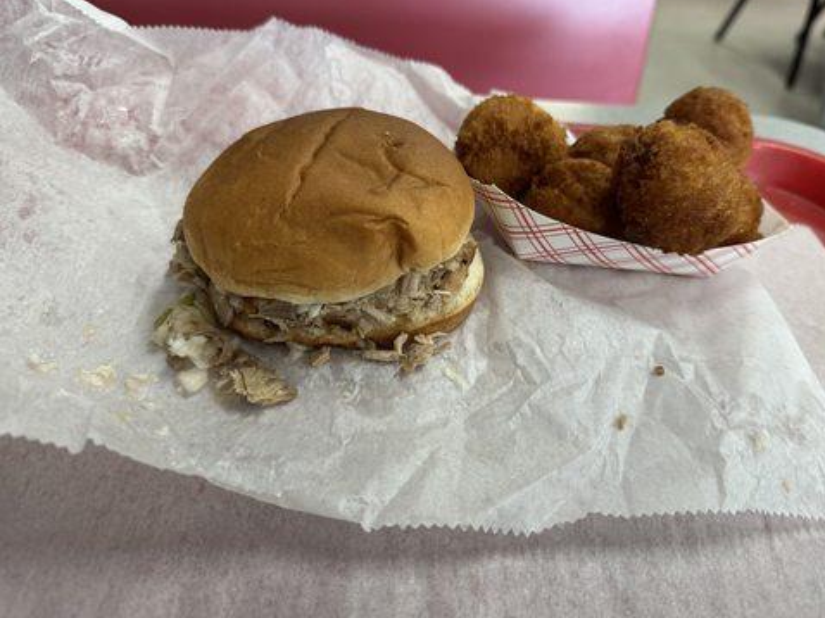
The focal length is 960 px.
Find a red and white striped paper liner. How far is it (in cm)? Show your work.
Location: (604, 249)
Edge pixels: (497, 228), (784, 232)
Size in pixels = √((784 - 497)² + (232 - 228)²) = 287 px
Actual size ≈ 11.7 cm
Distance from the camera = focal length · actual size / size in pixels = 960 · 11.7 / 287 = 39.1 cm
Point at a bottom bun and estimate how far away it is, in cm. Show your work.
Location: (384, 330)
Edge pixels: (237, 332), (475, 301)
Size in pixels = √((475 - 237)² + (332 - 301)²) = 240 px
Actual size ≈ 9.1 cm
Distance from the camera = focal length · actual size / size in pixels = 960 · 9.1 / 240 = 36.4 cm
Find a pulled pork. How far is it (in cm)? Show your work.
Location: (332, 316)
Edge pixels: (180, 278), (459, 285)
Size in pixels = √((459 - 180)² + (285 - 278)²) = 279 px
Actual size ≈ 10.4 cm
Distance from the camera = focal length · actual size / size in pixels = 960 · 10.4 / 279 = 35.8 cm
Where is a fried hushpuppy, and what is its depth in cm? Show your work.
Location: (682, 190)
Edge pixels: (623, 163), (755, 225)
Size in pixels = √((755 - 623)² + (225 - 163)²) = 146 px
Actual size ≈ 5.7 cm
Distance from the camera = focal length · actual size / size in pixels = 960 · 5.7 / 146 = 37.5 cm
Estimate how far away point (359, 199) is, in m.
0.34
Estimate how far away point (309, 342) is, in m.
0.36
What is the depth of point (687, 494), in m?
0.33
